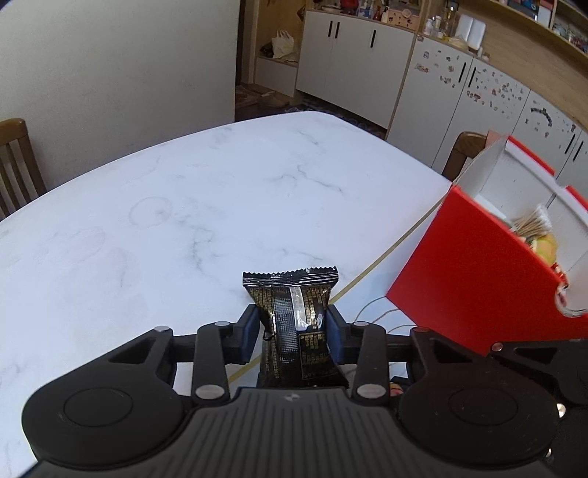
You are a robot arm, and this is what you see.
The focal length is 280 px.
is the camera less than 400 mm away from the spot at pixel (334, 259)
Yes.
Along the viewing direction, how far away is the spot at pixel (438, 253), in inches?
Approximately 5.9 in.
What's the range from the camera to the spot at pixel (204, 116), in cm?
Approximately 103.8 cm.
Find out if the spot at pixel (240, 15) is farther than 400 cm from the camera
No.
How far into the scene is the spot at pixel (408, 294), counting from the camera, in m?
Approximately 0.184 m.
